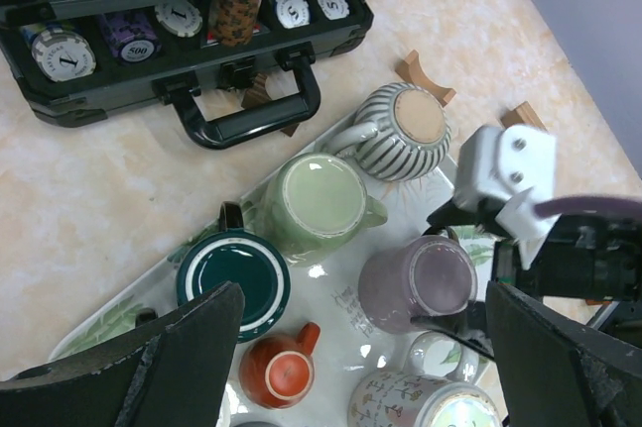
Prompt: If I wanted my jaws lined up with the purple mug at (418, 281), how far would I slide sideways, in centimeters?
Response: 4.8 cm to the right or so.

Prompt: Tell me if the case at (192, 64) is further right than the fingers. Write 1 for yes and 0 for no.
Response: 0

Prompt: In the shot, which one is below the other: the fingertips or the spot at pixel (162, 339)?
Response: The spot at pixel (162, 339) appears below the fingertips in the shot.

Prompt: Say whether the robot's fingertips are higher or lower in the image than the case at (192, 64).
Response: In the image, the robot's fingertips appear lower than the case at (192, 64).

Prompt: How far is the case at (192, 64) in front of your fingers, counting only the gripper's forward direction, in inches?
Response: 10.6 in ahead.

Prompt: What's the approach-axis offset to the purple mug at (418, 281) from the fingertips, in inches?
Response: The purple mug at (418, 281) is 5.1 in ahead.

